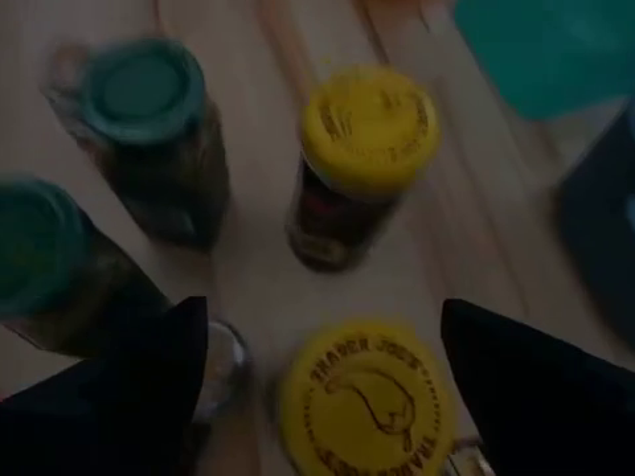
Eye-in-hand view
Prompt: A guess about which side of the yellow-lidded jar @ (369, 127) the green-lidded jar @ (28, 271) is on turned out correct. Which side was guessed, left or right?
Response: left

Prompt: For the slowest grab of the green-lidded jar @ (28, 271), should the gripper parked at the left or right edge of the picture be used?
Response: right

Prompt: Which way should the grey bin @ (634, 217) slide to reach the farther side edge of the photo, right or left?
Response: left

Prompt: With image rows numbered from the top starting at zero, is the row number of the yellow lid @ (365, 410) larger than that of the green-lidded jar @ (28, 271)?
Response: yes

